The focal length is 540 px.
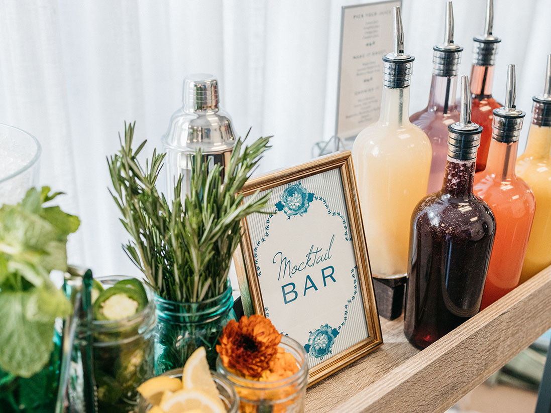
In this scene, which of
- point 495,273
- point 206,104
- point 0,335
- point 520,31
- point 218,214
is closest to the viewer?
point 0,335

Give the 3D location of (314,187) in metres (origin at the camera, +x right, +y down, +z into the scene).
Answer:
(0.04, -0.02, 0.52)

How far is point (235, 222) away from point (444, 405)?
33 centimetres

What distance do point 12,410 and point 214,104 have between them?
315 millimetres

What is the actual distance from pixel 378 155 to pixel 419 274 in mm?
133

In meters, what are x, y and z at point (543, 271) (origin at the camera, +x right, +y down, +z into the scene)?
(0.34, 0.08, 0.70)

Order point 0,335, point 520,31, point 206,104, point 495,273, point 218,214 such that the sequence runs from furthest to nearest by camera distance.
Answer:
point 520,31 > point 495,273 > point 206,104 > point 218,214 > point 0,335

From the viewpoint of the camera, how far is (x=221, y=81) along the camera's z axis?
0.89 m

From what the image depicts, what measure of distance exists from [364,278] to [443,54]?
10.8 inches

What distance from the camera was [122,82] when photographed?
0.77 m

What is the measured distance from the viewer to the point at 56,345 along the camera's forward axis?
36 centimetres

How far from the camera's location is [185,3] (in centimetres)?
81

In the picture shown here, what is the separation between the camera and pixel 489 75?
694 millimetres

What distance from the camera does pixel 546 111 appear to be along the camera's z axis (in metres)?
0.62

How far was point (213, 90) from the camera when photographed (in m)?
0.51

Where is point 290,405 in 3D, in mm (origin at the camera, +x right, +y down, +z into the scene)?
(11, 147, 396)

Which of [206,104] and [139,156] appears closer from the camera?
[206,104]

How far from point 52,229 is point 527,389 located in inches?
43.0

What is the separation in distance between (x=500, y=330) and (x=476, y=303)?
2.3 inches

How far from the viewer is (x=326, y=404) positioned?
51 centimetres

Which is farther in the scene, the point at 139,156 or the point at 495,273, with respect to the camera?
the point at 139,156

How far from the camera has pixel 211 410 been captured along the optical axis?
349 mm

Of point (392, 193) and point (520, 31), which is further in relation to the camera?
point (520, 31)
